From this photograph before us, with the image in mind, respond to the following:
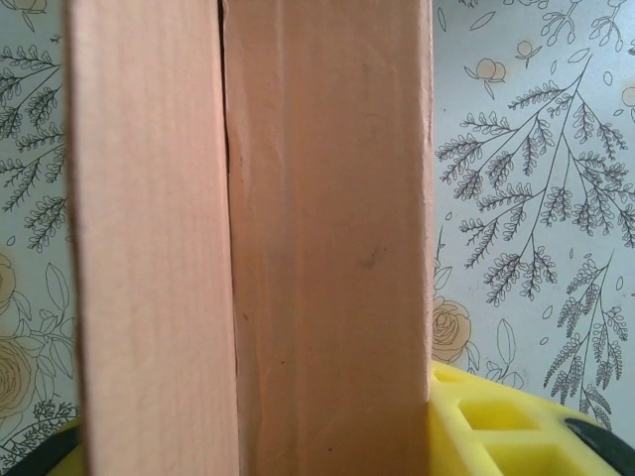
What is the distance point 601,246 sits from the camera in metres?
0.177

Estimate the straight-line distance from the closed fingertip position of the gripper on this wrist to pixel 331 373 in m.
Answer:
0.025

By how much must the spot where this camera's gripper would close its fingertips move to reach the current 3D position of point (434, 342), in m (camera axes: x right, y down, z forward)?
(0.049, 0.013, 0.080)

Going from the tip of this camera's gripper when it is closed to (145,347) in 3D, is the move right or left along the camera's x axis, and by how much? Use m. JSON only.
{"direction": "left", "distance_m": 0.023}

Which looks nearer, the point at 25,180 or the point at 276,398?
the point at 276,398

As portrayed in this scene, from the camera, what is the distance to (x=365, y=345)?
0.232 ft

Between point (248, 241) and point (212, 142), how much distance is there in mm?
18

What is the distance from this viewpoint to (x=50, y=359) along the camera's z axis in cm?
16.5

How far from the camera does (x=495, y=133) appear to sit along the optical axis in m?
0.174

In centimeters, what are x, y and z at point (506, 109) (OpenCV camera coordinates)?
(8.4, -5.9, 17.4)

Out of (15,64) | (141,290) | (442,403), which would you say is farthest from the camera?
(15,64)

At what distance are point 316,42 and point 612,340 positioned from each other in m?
0.194

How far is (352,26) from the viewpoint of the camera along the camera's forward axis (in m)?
0.069

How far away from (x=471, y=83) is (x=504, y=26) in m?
0.031

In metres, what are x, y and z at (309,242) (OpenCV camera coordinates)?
(-0.002, 0.001, 0.070)

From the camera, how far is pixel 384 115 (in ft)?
0.228

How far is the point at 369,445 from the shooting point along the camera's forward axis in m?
0.072

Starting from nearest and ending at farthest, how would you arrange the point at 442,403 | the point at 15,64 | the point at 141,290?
the point at 141,290, the point at 442,403, the point at 15,64

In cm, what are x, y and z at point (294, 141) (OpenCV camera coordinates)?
(-0.5, -1.7, 6.9)

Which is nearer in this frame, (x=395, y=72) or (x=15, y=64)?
(x=395, y=72)

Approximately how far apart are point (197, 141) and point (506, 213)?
0.155 m

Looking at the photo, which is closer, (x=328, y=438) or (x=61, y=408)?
(x=328, y=438)

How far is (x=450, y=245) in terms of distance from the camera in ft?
0.570

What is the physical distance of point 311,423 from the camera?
0.071 metres

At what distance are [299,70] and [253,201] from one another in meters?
0.025

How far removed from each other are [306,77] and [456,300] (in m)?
0.136

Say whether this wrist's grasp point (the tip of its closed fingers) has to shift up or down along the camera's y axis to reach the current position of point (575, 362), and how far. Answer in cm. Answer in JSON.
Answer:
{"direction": "down", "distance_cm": 2.3}
